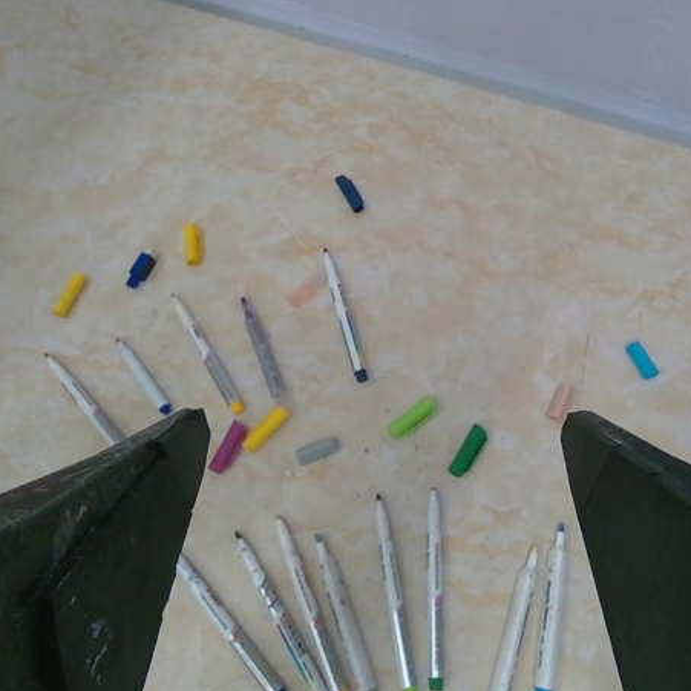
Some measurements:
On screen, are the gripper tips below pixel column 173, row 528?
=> No.
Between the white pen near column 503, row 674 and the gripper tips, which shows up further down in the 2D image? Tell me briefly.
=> In the 2D image, the white pen near column 503, row 674 appears further down.
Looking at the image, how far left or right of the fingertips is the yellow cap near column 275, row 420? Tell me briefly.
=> Should be 9 cm to the left.
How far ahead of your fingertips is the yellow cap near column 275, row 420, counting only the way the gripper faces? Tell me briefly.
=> 17 cm along the approach axis.
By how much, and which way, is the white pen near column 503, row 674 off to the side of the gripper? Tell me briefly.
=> Something like 7 cm to the right.
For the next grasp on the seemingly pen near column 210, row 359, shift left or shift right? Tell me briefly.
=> The seemingly pen near column 210, row 359? left.
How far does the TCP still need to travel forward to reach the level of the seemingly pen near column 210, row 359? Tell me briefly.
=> Close to 22 cm.
